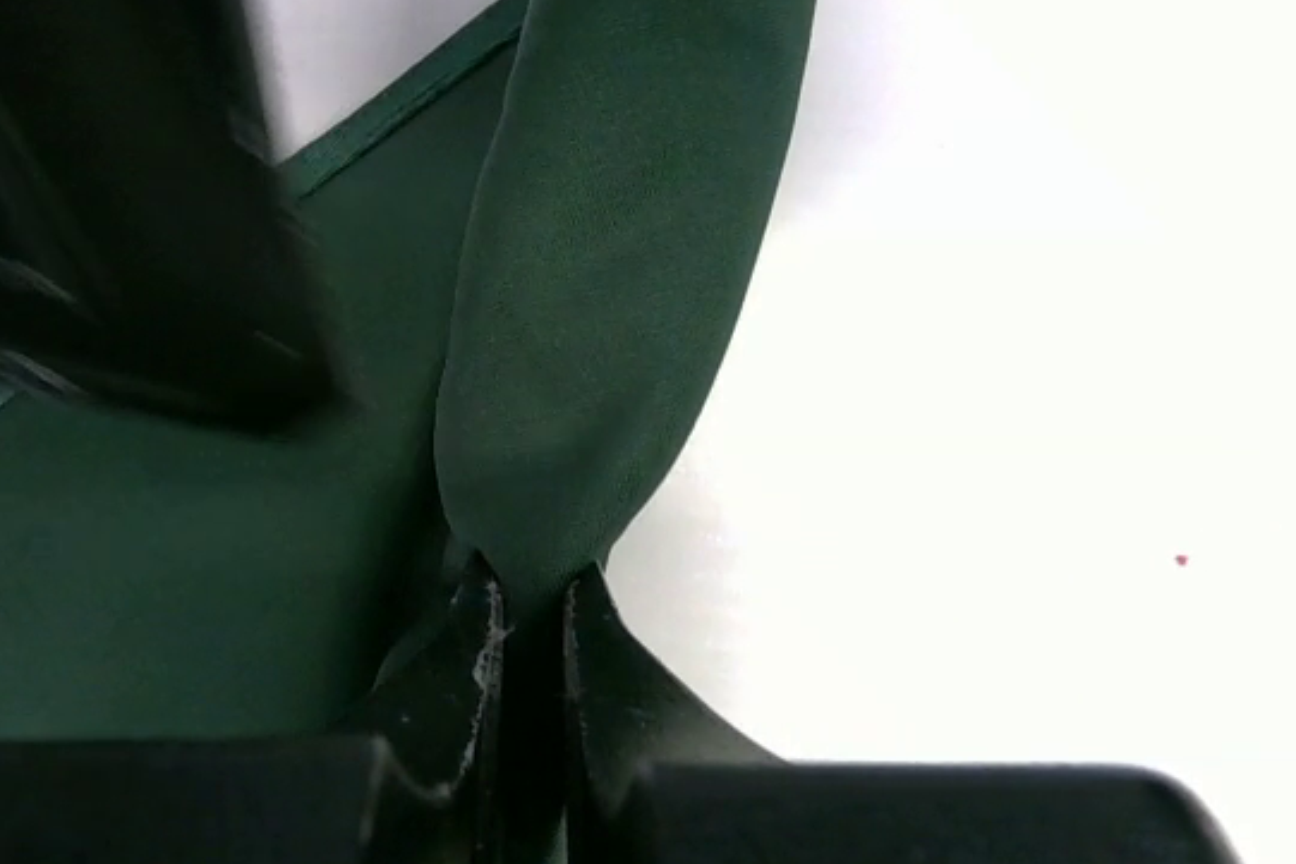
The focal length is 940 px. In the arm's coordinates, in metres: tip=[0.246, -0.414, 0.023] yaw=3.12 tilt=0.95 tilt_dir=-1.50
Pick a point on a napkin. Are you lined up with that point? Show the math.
Napkin: pixel (604, 240)
Going straight down, the gripper lands at: (547, 571)
Error right in the picture ~ 0.012 m
Error up in the picture ~ 0.051 m
Picture right, in the arm's axes = (cos(yaw), sin(yaw)) = (cos(3.12), sin(3.12)) = (-1.000, 0.022)
Picture up, in the arm's axes = (-sin(yaw), cos(yaw)) = (-0.022, -1.000)
Move = error right * picture right + error up * picture up = 0.012 * (-1.000, 0.022) + 0.051 * (-0.022, -1.000) = (-0.013, -0.051) m
Goal = tip + move = (0.246, -0.414) + (-0.013, -0.051) = (0.233, -0.465) m
Distance to move = sqrt((-0.013)**2 + (-0.051)**2) = 0.053 m
Lined up (within 0.02 m)? 0.053 >= 0.02, so no
